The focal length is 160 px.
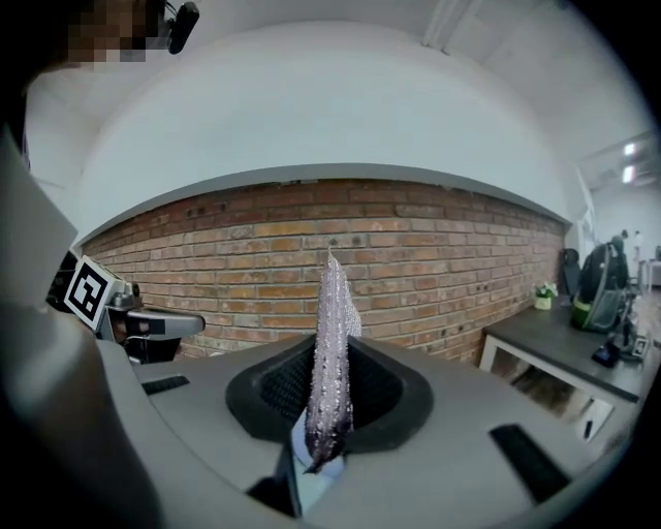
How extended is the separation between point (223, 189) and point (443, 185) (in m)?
0.92

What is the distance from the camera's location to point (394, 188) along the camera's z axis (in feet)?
1.84

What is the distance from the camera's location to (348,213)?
55.6 centimetres

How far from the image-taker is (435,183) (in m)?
0.52

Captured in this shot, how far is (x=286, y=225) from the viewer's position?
0.55 metres

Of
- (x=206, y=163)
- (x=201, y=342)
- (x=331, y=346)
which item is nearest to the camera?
(x=331, y=346)

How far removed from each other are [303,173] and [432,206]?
527 millimetres

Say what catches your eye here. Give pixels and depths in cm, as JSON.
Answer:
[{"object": "thin silvery scrubber", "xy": [331, 305], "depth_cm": 10.1}]

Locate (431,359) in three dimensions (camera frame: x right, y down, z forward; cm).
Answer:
(4.9, 4.8, 6.1)

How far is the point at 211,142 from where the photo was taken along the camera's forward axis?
40.0 centimetres

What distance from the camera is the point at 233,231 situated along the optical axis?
545mm

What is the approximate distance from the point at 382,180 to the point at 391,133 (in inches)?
6.99

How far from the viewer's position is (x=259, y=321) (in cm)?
54.5

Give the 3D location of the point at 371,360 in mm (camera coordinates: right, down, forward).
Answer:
(19, 48, 67)

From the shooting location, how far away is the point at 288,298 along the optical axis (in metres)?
0.55

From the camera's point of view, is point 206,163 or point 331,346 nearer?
point 331,346

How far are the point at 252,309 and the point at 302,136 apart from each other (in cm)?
63.1

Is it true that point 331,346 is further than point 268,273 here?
No
